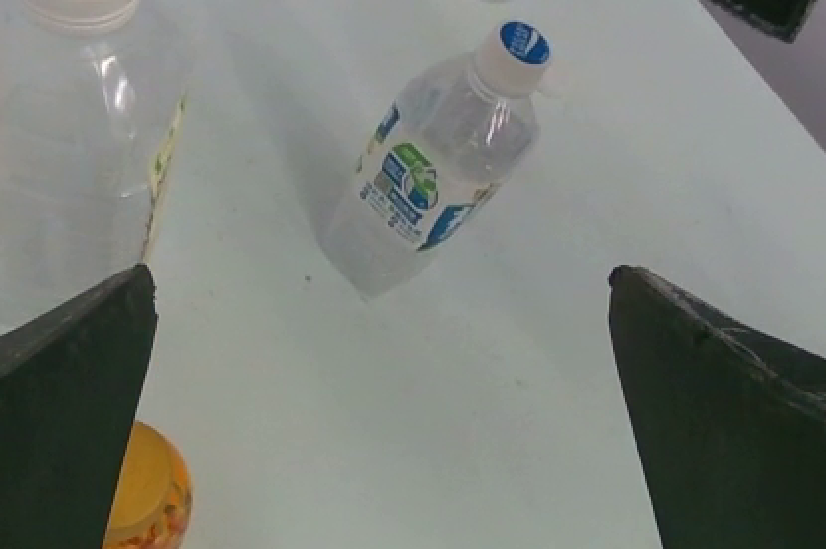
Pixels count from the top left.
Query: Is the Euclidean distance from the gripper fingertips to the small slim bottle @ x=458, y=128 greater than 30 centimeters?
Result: nope
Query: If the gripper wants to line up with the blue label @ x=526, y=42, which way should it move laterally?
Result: right
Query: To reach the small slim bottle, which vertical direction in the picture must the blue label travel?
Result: down
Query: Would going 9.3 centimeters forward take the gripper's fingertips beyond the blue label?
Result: nope
